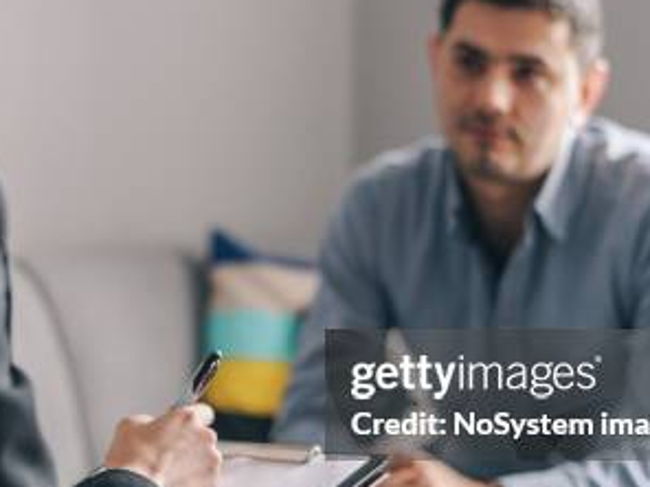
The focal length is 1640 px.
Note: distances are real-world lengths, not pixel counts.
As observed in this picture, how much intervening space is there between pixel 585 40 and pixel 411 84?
34.3 inches

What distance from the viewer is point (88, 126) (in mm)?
2727

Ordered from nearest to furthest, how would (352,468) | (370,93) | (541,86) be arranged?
(352,468) → (541,86) → (370,93)

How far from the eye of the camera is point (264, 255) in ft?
9.41

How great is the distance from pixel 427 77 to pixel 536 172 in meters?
0.91

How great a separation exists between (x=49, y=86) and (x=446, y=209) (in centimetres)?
72

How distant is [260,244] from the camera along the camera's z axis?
3066mm

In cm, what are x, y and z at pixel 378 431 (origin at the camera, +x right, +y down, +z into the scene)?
(8, 27, 240)

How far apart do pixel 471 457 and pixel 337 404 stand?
0.20 metres

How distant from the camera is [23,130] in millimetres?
2610

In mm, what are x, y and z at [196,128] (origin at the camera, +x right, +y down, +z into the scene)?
(-230, -207, 2931)

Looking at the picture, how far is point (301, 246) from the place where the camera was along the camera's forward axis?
3.14 metres

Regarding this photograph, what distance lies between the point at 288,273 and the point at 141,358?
29 cm

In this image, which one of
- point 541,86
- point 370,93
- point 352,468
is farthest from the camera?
point 370,93

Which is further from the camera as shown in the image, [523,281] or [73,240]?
[73,240]

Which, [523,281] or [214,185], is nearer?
[523,281]

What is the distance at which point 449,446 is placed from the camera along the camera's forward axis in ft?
7.50

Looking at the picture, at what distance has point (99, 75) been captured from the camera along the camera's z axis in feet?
9.00

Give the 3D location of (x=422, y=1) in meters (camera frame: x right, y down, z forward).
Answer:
(0.19, -0.47, 3.16)

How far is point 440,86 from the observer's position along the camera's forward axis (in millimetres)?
2353

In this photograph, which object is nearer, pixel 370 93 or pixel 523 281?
pixel 523 281

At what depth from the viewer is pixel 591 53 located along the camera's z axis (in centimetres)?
238

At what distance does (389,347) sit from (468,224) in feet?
0.71
